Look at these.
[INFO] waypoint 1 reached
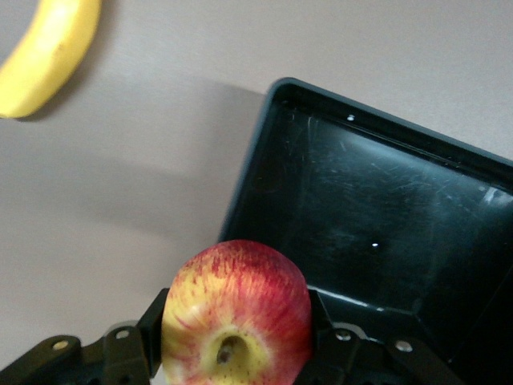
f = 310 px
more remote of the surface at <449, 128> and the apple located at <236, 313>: surface at <449, 128>
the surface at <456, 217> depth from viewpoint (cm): 32.3
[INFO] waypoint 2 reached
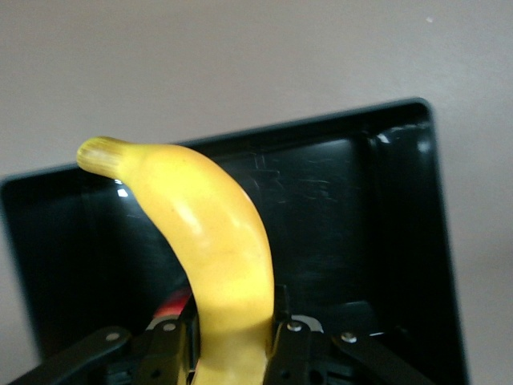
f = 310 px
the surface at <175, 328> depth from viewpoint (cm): 11.6
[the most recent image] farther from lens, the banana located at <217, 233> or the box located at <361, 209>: box
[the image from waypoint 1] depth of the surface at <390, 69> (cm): 29.0
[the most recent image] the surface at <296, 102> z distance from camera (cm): 31.2
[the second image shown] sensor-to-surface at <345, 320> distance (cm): 33.0
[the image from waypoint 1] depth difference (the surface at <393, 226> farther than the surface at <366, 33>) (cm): 4.5
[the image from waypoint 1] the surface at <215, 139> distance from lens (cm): 31.3
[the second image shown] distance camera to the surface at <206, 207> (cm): 12.1
